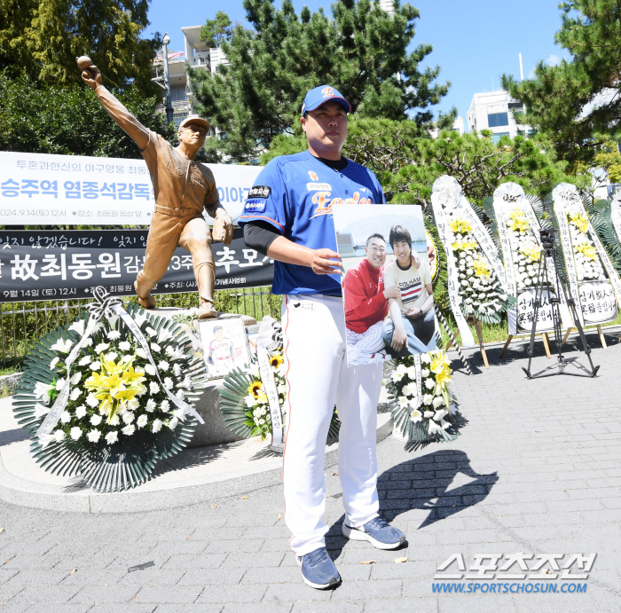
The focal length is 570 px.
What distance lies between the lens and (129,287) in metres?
8.34

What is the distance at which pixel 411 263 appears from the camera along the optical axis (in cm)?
246

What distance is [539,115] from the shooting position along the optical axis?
42.4 feet

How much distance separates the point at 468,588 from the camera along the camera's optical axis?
2.28 meters

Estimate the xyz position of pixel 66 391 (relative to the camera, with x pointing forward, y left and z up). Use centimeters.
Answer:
(341, 146, -51)

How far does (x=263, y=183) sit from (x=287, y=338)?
668 millimetres

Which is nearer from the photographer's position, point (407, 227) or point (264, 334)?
point (407, 227)

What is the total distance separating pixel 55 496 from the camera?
3.48 meters

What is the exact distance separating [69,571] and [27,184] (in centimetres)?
619

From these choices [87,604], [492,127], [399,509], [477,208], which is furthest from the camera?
[492,127]

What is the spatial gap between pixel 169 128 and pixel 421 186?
12.0 m

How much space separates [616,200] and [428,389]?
6.12 metres

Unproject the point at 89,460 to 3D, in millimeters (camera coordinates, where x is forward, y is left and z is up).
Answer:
(3547, 1377, -960)

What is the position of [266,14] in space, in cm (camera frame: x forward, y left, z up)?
(1639, 126, 839)

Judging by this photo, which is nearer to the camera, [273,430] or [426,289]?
[426,289]

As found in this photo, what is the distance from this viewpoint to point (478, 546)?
103 inches

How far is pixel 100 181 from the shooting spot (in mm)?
8102

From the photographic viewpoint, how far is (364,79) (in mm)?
15875

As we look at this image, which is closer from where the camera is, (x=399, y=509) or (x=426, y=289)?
(x=426, y=289)

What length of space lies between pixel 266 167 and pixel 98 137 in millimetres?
16645

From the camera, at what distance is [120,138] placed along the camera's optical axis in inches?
692

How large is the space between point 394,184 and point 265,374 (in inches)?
240

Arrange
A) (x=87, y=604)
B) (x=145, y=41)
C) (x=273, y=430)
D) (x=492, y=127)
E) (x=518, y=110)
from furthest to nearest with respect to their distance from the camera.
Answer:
(x=492, y=127), (x=145, y=41), (x=518, y=110), (x=273, y=430), (x=87, y=604)
